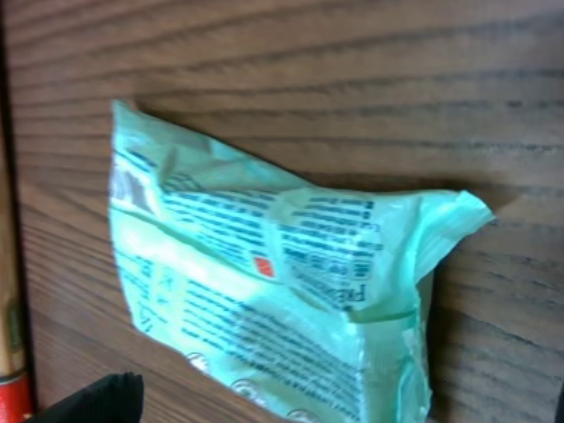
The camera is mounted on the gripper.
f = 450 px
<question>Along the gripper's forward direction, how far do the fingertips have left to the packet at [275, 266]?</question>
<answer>2.4 cm</answer>
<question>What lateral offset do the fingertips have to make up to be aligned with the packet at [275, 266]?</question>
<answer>1.7 cm to the left</answer>
